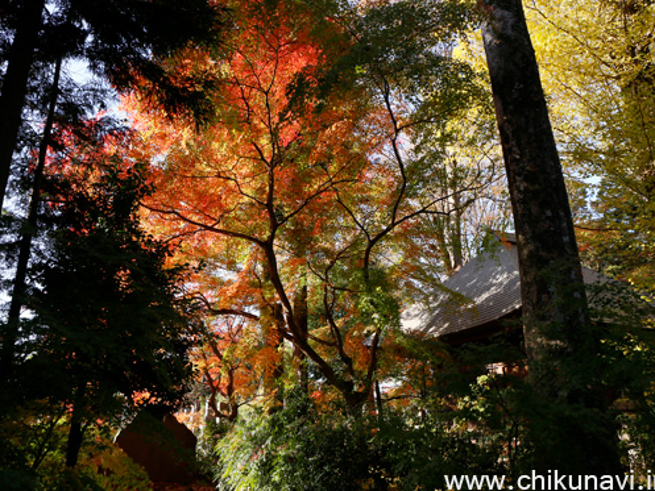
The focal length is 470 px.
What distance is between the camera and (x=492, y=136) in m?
7.74

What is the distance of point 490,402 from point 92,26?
18.6 ft

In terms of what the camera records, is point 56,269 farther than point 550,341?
Yes

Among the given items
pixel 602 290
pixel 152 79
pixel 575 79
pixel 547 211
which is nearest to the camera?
pixel 602 290

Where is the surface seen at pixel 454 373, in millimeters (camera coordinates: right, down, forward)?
(953, 966, 3590)

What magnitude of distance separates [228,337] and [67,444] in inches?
419

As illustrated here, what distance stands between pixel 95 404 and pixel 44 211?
2999 mm

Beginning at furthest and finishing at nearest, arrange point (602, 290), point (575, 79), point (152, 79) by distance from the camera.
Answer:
point (575, 79) → point (152, 79) → point (602, 290)

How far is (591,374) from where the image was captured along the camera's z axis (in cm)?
317

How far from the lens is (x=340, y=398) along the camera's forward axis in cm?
838

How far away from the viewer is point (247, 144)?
8139 millimetres

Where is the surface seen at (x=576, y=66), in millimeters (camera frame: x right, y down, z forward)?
(5196, -3746, 9999)

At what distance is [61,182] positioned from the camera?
589 cm

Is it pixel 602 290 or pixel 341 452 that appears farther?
pixel 341 452

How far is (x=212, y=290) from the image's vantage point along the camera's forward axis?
1007 centimetres

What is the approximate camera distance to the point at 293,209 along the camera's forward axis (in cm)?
915

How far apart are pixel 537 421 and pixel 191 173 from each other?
6.73 m

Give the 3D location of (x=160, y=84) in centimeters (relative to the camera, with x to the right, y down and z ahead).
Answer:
(-206, -198, 573)

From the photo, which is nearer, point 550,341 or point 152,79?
point 550,341

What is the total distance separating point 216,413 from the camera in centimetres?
1405

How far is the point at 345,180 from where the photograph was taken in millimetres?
8137

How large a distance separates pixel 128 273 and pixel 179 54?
9.50 ft

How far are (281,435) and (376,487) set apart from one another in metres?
2.21
